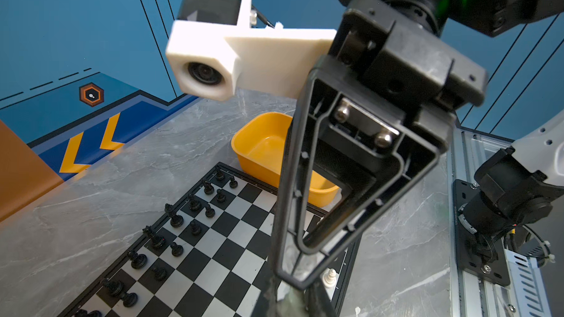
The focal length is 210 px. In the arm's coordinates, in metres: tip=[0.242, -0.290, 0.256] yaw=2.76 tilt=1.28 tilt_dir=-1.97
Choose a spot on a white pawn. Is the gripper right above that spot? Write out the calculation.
White pawn: at (329, 278)
Where the gripper would land: (291, 287)
Offset right in the picture ≈ 0.059 m
Offset up in the picture ≈ 0.078 m
Picture right, in the arm's axes = (cos(yaw), sin(yaw)) = (cos(2.76), sin(2.76)) = (-0.928, 0.372)
Picture up, in the arm's axes = (-sin(yaw), cos(yaw)) = (-0.372, -0.928)
Move = offset right × picture right + offset up × picture up = 0.059 × (-0.928, 0.372) + 0.078 × (-0.372, -0.928) = (-0.084, -0.050) m
Target = tip + move = (0.242, -0.290) + (-0.084, -0.050) = (0.158, -0.340) m
Distance to move = √((-0.084)² + (-0.050)²) = 0.098 m
Lined up (within 0.02 m)? 0.098 ≥ 0.02, so no
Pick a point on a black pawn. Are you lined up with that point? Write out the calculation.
Black pawn: at (176, 248)
Where the gripper would land: (291, 287)
Offset right in the picture ≈ -0.164 m
Offset up in the picture ≈ 0.119 m
Picture right, in the arm's axes = (cos(yaw), sin(yaw)) = (cos(2.76), sin(2.76)) = (-0.928, 0.372)
Picture up, in the arm's axes = (-sin(yaw), cos(yaw)) = (-0.372, -0.928)
Move = offset right × picture right + offset up × picture up = -0.164 × (-0.928, 0.372) + 0.119 × (-0.372, -0.928) = (0.108, -0.171) m
Target = tip + move = (0.242, -0.290) + (0.108, -0.171) = (0.350, -0.461) m
Distance to move = √(0.108² + (-0.171)²) = 0.202 m
Lined up (within 0.02 m)? 0.202 ≥ 0.02, so no
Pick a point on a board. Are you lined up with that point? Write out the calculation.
Board: at (188, 316)
Where the gripper would land: (291, 287)
Offset right in the picture ≈ -0.124 m
Offset up in the picture ≈ 0.042 m, ignoring height (the point only appears below the landing spot because of the viewpoint)
Picture right, in the arm's axes = (cos(yaw), sin(yaw)) = (cos(2.76), sin(2.76)) = (-0.928, 0.372)
Picture up, in the arm's axes = (-sin(yaw), cos(yaw)) = (-0.372, -0.928)
Move = offset right × picture right + offset up × picture up = -0.124 × (-0.928, 0.372) + 0.042 × (-0.372, -0.928) = (0.099, -0.085) m
Target = tip + move = (0.242, -0.290) + (0.099, -0.085) = (0.341, -0.375) m
Distance to move = √(0.099² + (-0.085)²) = 0.130 m
Lined up (within 0.02 m)? 0.130 ≥ 0.02, so no
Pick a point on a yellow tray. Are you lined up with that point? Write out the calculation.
Yellow tray: at (257, 143)
Where the gripper would land: (291, 287)
Offset right in the picture ≈ -0.072 m
Offset up in the picture ≈ 0.382 m
Picture right, in the arm's axes = (cos(yaw), sin(yaw)) = (cos(2.76), sin(2.76)) = (-0.928, 0.372)
Picture up, in the arm's axes = (-sin(yaw), cos(yaw)) = (-0.372, -0.928)
Move = offset right × picture right + offset up × picture up = -0.072 × (-0.928, 0.372) + 0.382 × (-0.372, -0.928) = (-0.075, -0.381) m
Target = tip + move = (0.242, -0.290) + (-0.075, -0.381) = (0.167, -0.671) m
Distance to move = √((-0.075)² + (-0.381)²) = 0.388 m
Lined up (within 0.02 m)? 0.388 ≥ 0.02, so no
